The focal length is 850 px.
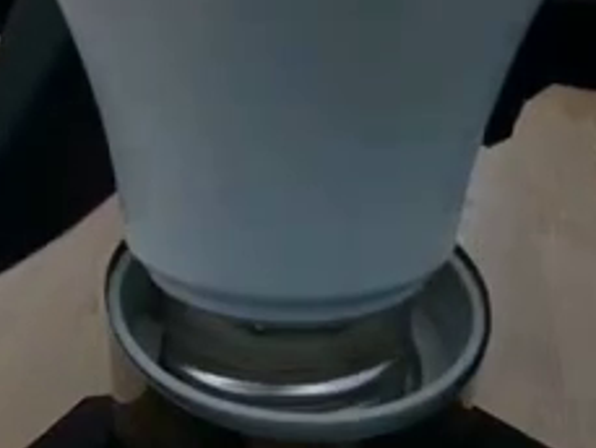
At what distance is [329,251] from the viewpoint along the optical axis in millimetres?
66

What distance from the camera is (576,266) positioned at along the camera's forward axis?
0.791 ft

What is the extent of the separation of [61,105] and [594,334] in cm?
15.8

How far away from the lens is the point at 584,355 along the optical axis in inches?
8.19

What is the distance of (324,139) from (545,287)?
0.603 feet

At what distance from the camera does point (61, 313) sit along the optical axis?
20.4 centimetres

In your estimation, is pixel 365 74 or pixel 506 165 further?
pixel 506 165

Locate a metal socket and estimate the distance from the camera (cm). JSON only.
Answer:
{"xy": [298, 337], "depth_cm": 7.2}

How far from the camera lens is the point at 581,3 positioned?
5.18 inches

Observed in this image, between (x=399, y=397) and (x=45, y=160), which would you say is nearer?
(x=399, y=397)

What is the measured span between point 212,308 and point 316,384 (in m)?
0.01

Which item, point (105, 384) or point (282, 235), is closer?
point (282, 235)

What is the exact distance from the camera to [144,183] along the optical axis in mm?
67

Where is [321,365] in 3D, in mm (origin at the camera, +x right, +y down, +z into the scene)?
(2, 12, 73)

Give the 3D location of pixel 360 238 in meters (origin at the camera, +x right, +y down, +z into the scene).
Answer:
(0.005, 0.001, 0.067)

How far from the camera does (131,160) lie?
6.8cm

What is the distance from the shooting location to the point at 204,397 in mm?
72

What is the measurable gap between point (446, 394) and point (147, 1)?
0.144ft
